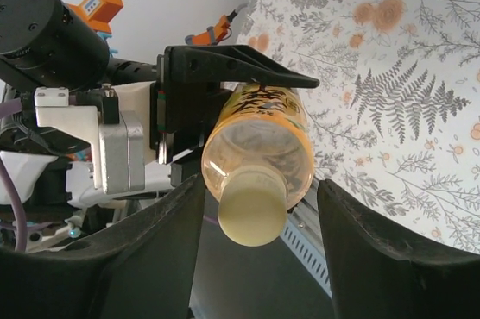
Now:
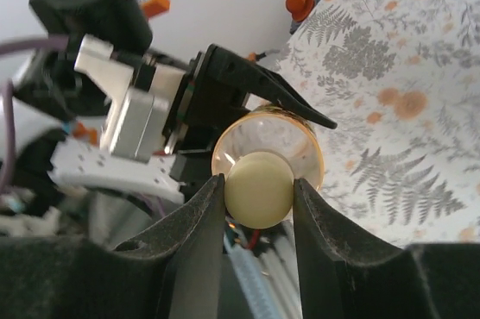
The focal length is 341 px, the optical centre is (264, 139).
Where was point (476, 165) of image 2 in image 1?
[470, 54]
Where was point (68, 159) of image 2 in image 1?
[80, 183]
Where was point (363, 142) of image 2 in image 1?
[353, 69]
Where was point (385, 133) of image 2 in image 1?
[371, 52]
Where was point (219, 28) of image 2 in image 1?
[179, 3]
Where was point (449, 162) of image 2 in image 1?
[442, 60]
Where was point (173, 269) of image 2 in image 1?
on the gripper
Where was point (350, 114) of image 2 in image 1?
[332, 44]
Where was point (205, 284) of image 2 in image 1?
on the gripper
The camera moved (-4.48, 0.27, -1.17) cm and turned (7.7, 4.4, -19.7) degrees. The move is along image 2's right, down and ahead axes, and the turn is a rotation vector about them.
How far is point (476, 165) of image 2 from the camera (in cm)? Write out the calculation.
Same point in image 1: (470, 54)
Lens distortion: small
Without the rotation = (470, 54) rotated by (-7.7, -4.4, 19.7) degrees = (442, 169)
Parallax in x = 442 - 476 = -34 px
Pixels from centre = 442 - 264 = 178 px
Depth = (focal length × move right - pixels from centre × move ahead) / parallax = (341 × (-4.48) - 178 × (-1.17)) / (-34) = (-1527.68 - (-208.26)) / (-34) = -1319.42 / (-34) = 38.8 cm
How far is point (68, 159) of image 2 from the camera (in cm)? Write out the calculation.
Same point in image 1: (80, 183)
Lens distortion: small
Without the rotation = (80, 183) rotated by (-7.7, -4.4, 19.7) degrees = (30, 159)
Parallax in x = 30 - 68 = -38 px
Pixels from centre = 30 - 264 = -234 px
Depth = (focal length × move right - pixels from centre × move ahead) / parallax = (341 × (-4.48) - (-234) × (-1.17)) / (-38) = (-1527.68 - 273.78) / (-38) = -1801.46 / (-38) = 47.4 cm
